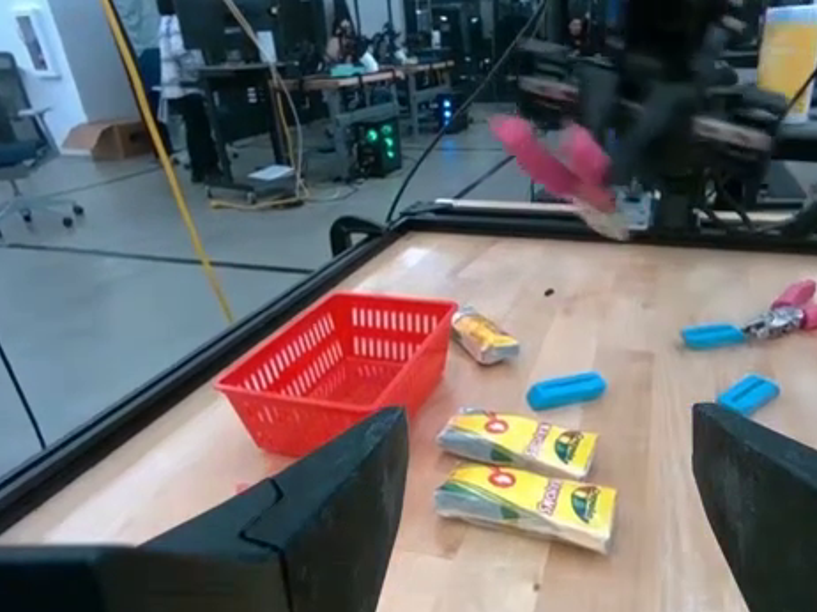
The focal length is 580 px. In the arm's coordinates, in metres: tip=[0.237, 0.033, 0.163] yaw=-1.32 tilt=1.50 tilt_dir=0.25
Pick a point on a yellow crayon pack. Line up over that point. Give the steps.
Yellow crayon pack: pixel (494, 496)
Where the gripper would land: below the image
Offset right in the image ≈ -0.014 m
Offset up in the image ≈ 0.148 m
Image right, in the arm's axes = (cos(yaw), sin(yaw)) = (cos(-1.32), sin(-1.32)) = (0.248, -0.969)
Image up, in the arm's axes = (-sin(yaw), cos(yaw)) = (0.969, 0.248)
Move = offset right × image right + offset up × image up = -0.014 × (0.248, -0.969) + 0.148 × (0.969, 0.248) = (0.140, 0.050) m
Goal = tip + move = (0.237, 0.033) + (0.140, 0.050) = (0.377, 0.083) m
Distance to move = √(0.140² + 0.050²) = 0.149 m
Lined up to begin with (within 0.02 m)? 0.149 ≥ 0.02, so no
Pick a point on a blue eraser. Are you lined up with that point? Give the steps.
Blue eraser: pixel (568, 390)
Where the gripper would land: below the image
Offset right in the image ≈ 0.041 m
Offset up in the image ≈ 0.267 m
Image right, in the arm's axes = (cos(yaw), sin(yaw)) = (cos(-1.32), sin(-1.32)) = (0.248, -0.969)
Image up, in the arm's axes = (-sin(yaw), cos(yaw)) = (0.969, 0.248)
Move = offset right × image right + offset up × image up = 0.041 × (0.248, -0.969) + 0.267 × (0.969, 0.248) = (0.269, 0.026) m
Goal = tip + move = (0.237, 0.033) + (0.269, 0.026) = (0.506, 0.059) m
Distance to move = √(0.269² + 0.026²) = 0.270 m
Lined up (within 0.02 m)? 0.270 ≥ 0.02, so no
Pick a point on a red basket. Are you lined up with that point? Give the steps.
Red basket: pixel (352, 361)
Where the gripper would land: below the image
Offset right in the image ≈ -0.129 m
Offset up in the image ≈ 0.323 m
Image right, in the arm's axes = (cos(yaw), sin(yaw)) = (cos(-1.32), sin(-1.32)) = (0.248, -0.969)
Image up, in the arm's axes = (-sin(yaw), cos(yaw)) = (0.969, 0.248)
Move = offset right × image right + offset up × image up = -0.129 × (0.248, -0.969) + 0.323 × (0.969, 0.248) = (0.281, 0.205) m
Goal = tip + move = (0.237, 0.033) + (0.281, 0.205) = (0.518, 0.238) m
Distance to move = √(0.281² + 0.205²) = 0.348 m
Lined up (within 0.02 m)? 0.348 ≥ 0.02, so no
